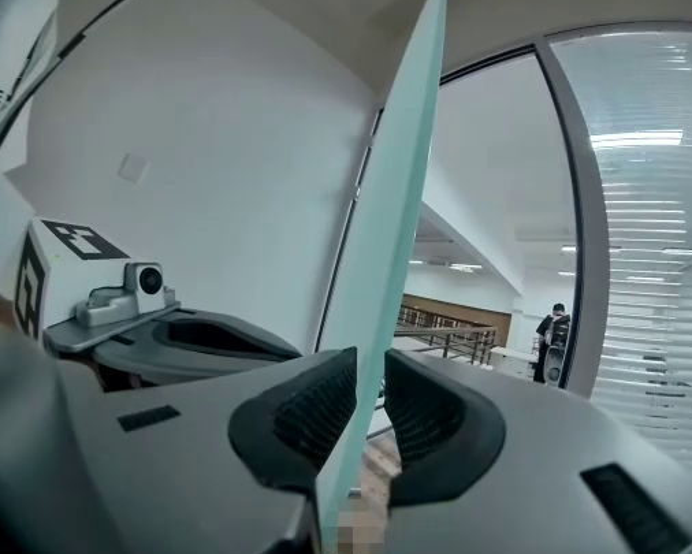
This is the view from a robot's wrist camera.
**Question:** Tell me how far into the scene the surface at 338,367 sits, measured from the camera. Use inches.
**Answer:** 3.8 inches.

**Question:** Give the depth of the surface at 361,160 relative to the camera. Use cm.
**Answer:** 59.1 centimeters.

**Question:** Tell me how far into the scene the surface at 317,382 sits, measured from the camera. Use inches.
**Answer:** 3.2 inches.

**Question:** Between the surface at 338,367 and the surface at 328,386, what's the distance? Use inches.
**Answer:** 0.4 inches.

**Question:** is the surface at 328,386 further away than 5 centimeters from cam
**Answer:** Yes.

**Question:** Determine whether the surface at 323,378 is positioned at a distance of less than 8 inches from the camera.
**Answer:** Yes.

